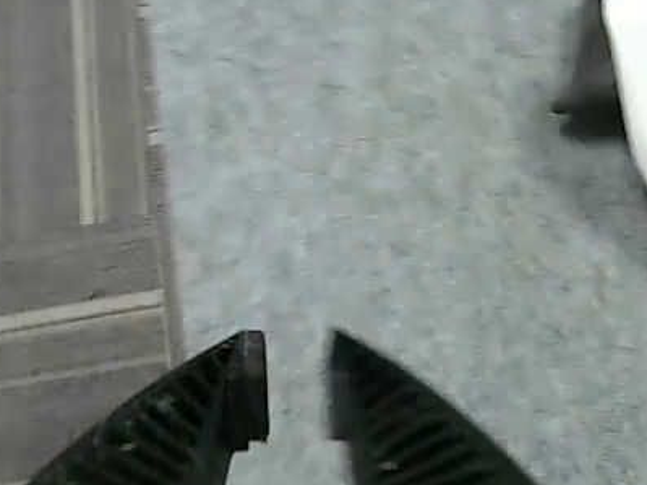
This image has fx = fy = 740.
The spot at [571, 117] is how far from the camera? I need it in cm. around 35 cm
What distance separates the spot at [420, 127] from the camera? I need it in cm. around 36 cm
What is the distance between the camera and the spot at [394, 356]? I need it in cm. around 33 cm
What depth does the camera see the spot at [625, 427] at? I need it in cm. around 31 cm
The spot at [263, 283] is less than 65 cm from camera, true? yes
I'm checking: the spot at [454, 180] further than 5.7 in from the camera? yes
